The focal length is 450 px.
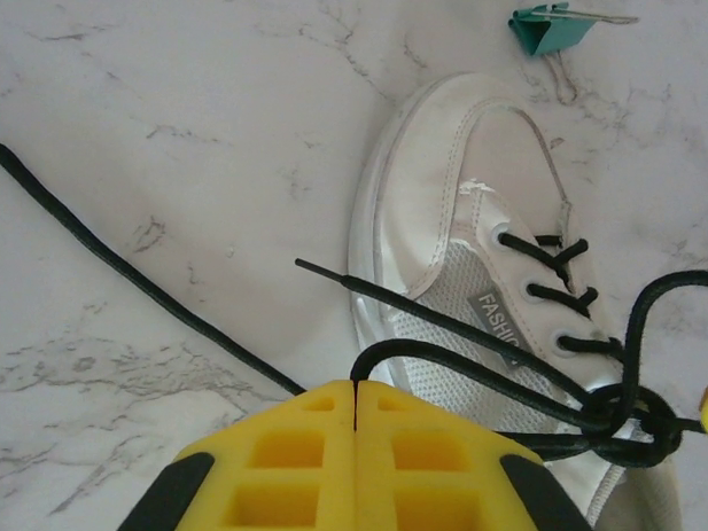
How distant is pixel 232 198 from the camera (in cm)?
16.5

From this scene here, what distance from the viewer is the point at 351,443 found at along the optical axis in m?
0.068

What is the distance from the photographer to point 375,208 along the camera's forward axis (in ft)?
0.551

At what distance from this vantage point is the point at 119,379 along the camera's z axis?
0.454 ft

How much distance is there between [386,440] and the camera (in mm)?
69

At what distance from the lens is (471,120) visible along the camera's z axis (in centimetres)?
16.6

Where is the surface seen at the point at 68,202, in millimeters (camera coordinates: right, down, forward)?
(-90, -20, 140)

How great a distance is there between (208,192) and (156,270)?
0.033 metres

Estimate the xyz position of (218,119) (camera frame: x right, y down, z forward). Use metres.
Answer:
(-0.051, -0.055, 0.167)

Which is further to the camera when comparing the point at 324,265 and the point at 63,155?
the point at 324,265

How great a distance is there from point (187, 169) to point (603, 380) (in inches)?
5.99

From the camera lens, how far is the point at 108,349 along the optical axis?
13.8 centimetres

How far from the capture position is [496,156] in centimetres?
16.7

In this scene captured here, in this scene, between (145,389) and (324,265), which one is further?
(324,265)

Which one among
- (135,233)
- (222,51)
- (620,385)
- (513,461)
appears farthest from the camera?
(222,51)

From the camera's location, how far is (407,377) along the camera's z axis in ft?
0.502

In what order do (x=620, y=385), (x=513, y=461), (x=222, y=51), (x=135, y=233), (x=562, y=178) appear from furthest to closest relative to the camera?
1. (x=562, y=178)
2. (x=222, y=51)
3. (x=135, y=233)
4. (x=620, y=385)
5. (x=513, y=461)

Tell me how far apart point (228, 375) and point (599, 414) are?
0.114 meters

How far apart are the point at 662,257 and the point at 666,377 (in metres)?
0.078

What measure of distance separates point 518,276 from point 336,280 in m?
0.067

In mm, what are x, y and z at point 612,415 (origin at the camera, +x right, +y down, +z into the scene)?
(69, 40, 119)
